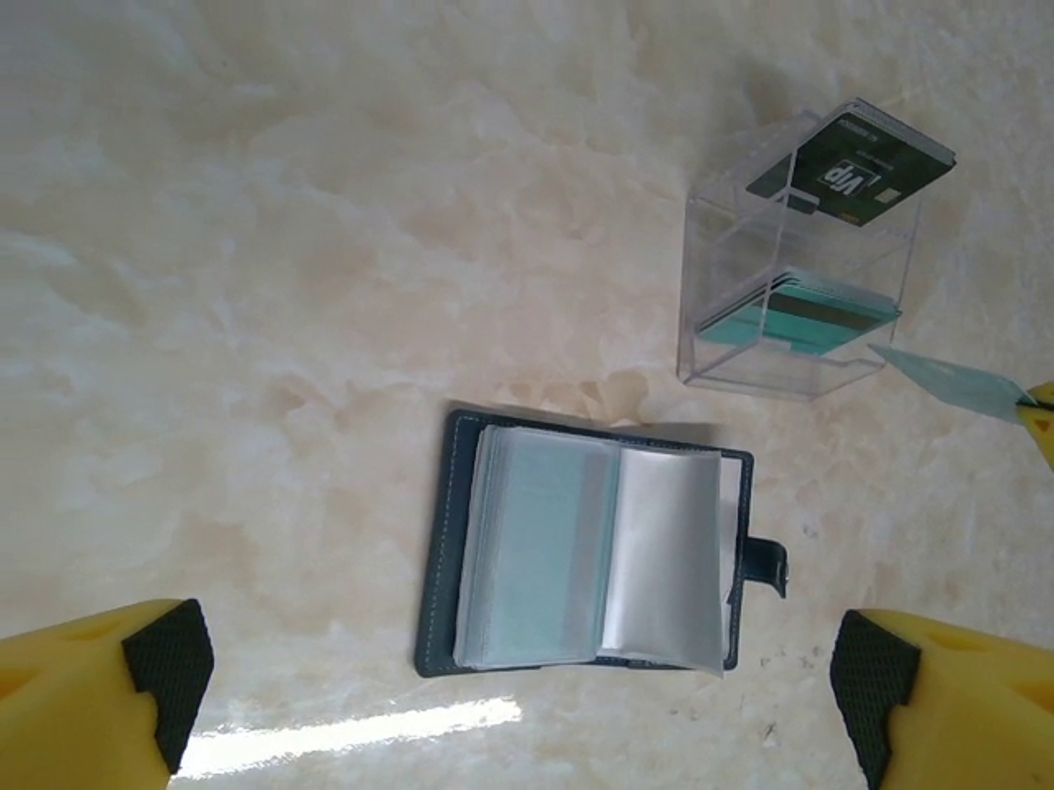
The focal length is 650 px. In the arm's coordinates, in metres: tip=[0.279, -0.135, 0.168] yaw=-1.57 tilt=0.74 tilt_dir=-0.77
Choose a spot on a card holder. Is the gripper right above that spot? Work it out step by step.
Card holder: pixel (437, 629)
Spot straight below the gripper: (279, 516)
Offset right in the image ≈ 0.059 m
Offset up in the image ≈ -0.046 m
Image right, in the arm's axes = (cos(yaw), sin(yaw)) = (cos(-1.57), sin(-1.57)) = (0.001, -1.000)
Image up, in the arm's axes = (-sin(yaw), cos(yaw)) = (1.000, 0.001)
Move = offset right × image right + offset up × image up = 0.059 × (0.001, -1.000) + (-0.046) × (1.000, 0.001) = (-0.046, -0.059) m
New position = tip + move = (0.279, -0.135) + (-0.046, -0.059) = (0.233, -0.194) m
Distance to move = √((-0.046)² + (-0.059)²) = 0.075 m
Lined up (within 0.02 m)? 0.075 ≥ 0.02, so no
